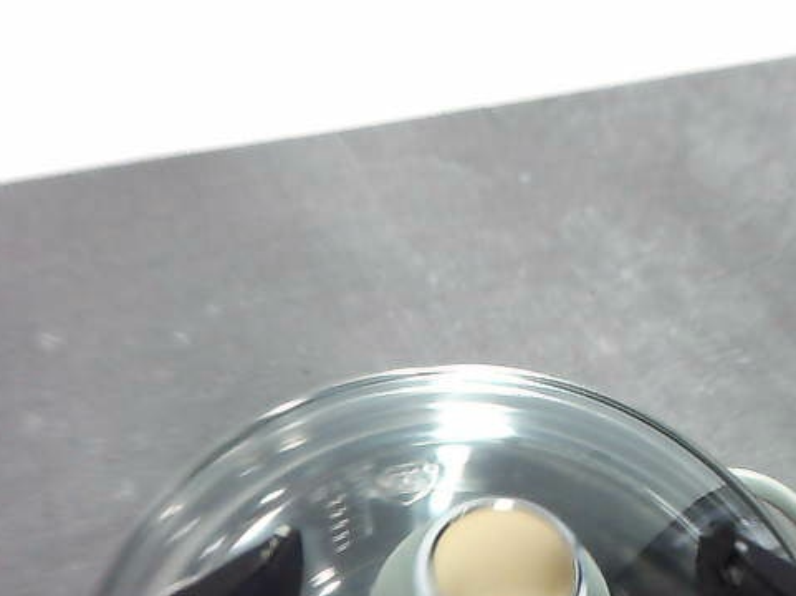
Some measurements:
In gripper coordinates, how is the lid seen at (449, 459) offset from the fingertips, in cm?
left 2.2 / down 5.8 / forward 16.2
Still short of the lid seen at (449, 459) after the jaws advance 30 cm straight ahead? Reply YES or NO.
NO
